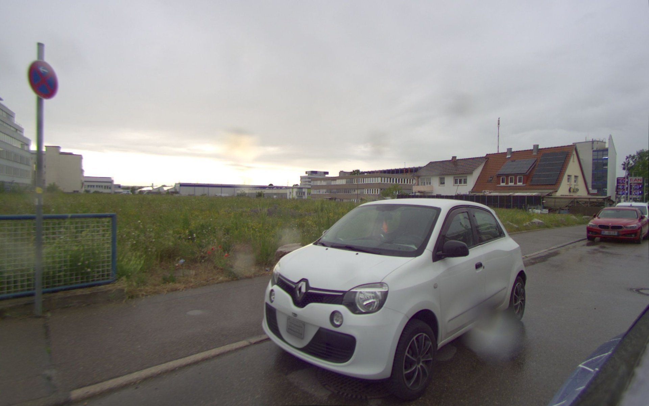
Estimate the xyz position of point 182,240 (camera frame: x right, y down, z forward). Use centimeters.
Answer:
(-352, 100, 856)

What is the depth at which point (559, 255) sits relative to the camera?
9.70 metres

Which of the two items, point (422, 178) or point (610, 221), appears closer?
point (610, 221)

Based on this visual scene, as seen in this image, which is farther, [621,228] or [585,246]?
[621,228]

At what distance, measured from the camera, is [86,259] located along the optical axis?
489 centimetres

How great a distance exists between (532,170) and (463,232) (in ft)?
163

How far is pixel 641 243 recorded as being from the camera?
517 inches

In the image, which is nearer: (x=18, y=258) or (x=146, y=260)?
(x=18, y=258)

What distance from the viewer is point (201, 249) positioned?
737 centimetres

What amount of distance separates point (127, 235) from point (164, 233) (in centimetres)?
158

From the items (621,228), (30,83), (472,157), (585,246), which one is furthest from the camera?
(472,157)

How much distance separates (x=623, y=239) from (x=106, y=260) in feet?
63.8

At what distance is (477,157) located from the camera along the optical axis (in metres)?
55.1

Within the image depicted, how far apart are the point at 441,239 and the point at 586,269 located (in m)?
5.92

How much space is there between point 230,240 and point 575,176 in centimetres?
4959

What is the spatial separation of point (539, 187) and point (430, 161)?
22449 mm

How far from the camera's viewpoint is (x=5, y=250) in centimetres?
430

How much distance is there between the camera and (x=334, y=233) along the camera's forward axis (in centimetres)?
403

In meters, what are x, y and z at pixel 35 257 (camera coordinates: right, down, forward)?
(-3.85, 0.77, 4.55)

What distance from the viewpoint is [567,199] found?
124 feet

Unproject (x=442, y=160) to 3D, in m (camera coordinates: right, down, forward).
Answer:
(22.37, -6.86, 61.29)

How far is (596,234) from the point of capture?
14788 millimetres

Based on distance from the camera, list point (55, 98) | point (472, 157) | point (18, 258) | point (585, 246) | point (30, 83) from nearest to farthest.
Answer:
point (30, 83) → point (55, 98) → point (18, 258) → point (585, 246) → point (472, 157)
